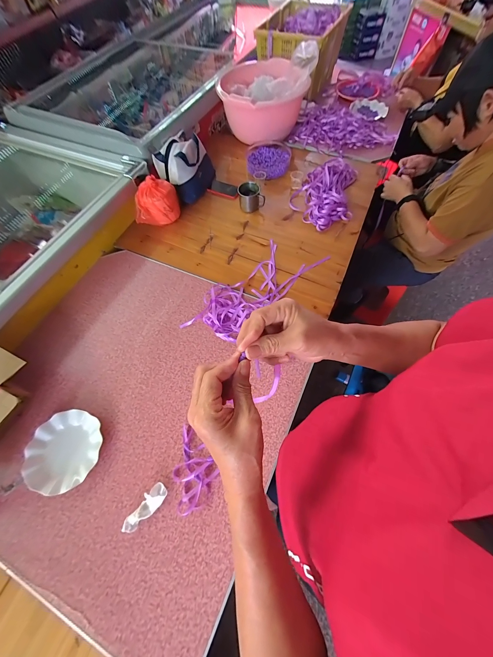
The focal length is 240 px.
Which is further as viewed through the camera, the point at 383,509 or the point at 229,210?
the point at 229,210

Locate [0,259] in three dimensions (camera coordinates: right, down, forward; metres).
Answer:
(-1.089, -0.304, 1.061)

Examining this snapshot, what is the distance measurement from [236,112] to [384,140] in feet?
2.105

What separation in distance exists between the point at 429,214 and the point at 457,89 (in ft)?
1.003

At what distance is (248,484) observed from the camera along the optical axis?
23.6 centimetres

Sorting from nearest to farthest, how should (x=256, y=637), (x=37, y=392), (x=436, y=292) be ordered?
(x=256, y=637) < (x=37, y=392) < (x=436, y=292)

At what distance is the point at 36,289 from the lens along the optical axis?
74.7 cm

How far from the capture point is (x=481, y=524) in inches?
5.58

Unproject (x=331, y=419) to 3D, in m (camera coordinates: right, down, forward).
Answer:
(0.141, 0.150, 0.396)

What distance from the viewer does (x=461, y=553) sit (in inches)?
5.49

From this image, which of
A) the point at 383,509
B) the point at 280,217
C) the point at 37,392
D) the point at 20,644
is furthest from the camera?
the point at 280,217

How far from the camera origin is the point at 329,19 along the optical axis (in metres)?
1.163

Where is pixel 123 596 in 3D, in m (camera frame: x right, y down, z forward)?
(-0.248, 0.544, 0.485)

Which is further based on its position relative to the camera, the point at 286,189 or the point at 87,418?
the point at 286,189

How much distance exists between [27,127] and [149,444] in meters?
1.407

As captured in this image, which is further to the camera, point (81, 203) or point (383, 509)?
point (81, 203)

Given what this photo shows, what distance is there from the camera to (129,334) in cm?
74.0

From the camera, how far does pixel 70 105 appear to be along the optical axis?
1.244 meters

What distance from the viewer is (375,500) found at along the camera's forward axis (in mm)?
199

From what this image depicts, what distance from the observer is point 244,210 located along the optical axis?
93.4cm

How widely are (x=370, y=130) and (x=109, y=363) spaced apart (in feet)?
4.594

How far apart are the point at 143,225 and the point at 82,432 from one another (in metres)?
0.724

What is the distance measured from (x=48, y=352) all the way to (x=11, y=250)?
753 mm
